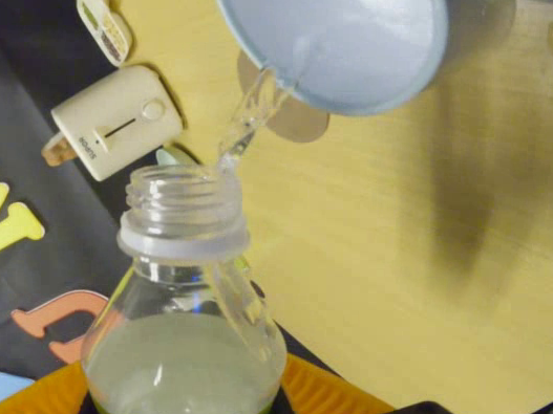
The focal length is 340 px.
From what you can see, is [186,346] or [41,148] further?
[41,148]

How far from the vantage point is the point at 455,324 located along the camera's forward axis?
24.5cm

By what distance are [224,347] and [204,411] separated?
23mm

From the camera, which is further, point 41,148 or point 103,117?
point 41,148

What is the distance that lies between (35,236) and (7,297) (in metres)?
0.24

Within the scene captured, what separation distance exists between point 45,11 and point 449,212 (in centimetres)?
82.5

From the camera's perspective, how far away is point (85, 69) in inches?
23.34

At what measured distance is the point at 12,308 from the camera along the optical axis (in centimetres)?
67.9

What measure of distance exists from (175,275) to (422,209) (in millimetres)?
194

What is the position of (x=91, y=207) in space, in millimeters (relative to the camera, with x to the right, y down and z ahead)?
(-432, 0, 715)

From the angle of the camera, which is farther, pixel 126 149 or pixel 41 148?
pixel 41 148

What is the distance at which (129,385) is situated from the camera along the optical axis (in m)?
0.07

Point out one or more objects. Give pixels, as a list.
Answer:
- round wooden table (501, 222)
- clear plastic bottle (184, 348)
- thin stream (251, 123)
- small round coaster (296, 121)

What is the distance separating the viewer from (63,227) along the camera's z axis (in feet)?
2.28

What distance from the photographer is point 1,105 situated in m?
0.52

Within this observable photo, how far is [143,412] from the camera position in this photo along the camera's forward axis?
0.07 m

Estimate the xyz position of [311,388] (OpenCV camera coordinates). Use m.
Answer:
(0.017, 0.072, 0.103)

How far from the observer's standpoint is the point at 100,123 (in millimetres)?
390
